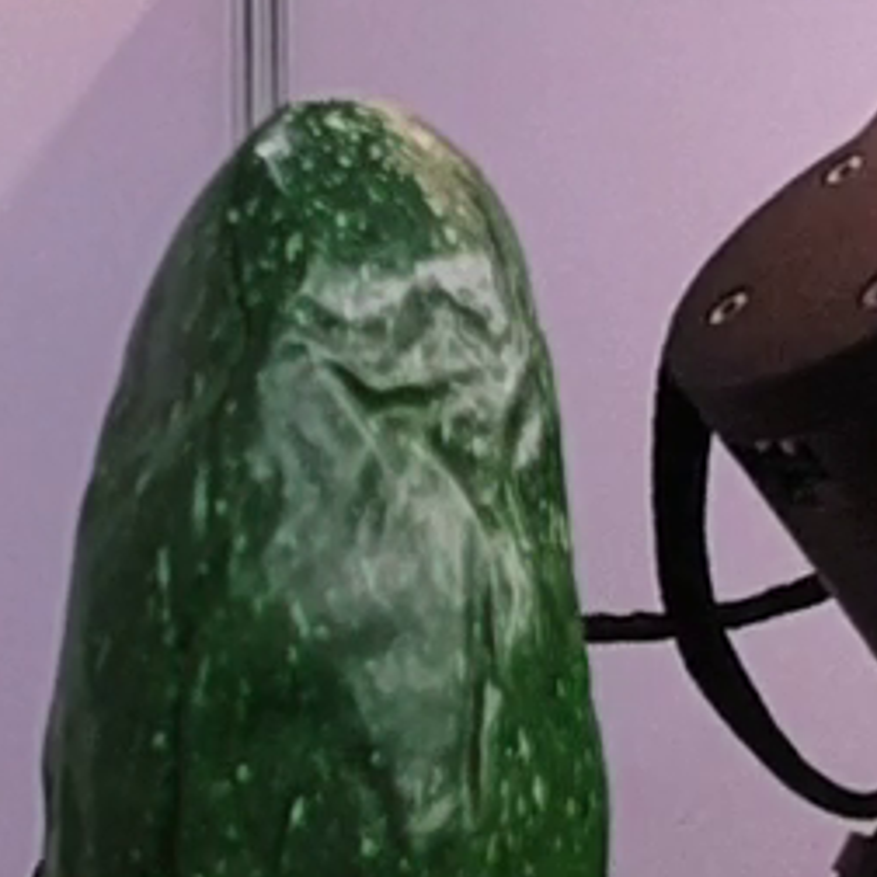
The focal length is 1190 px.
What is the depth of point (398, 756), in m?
0.07
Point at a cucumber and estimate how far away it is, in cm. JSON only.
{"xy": [328, 749], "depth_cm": 7.0}
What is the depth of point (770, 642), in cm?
65.5
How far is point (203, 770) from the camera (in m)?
0.07
